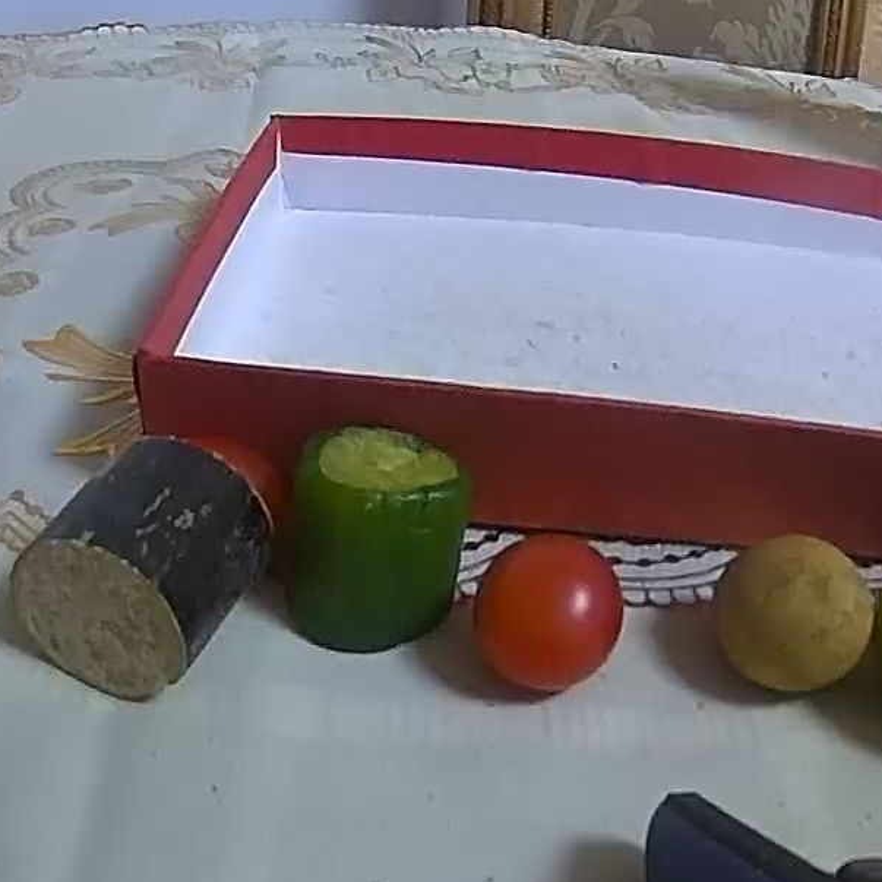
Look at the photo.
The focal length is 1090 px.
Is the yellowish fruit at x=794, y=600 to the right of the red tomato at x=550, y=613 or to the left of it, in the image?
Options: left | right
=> right
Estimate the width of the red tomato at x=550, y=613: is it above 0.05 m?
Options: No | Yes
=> No
